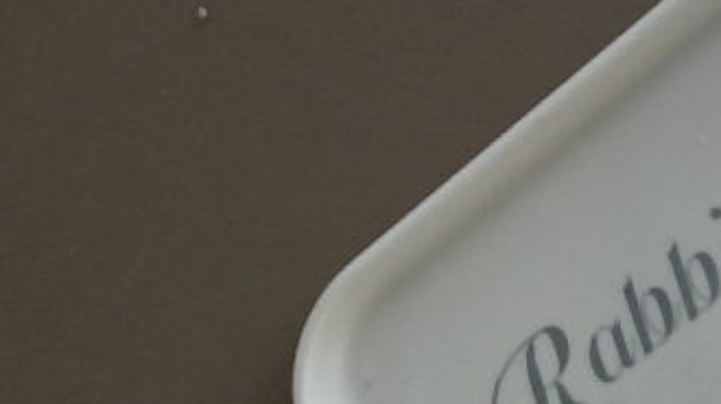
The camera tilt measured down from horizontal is 76 degrees.
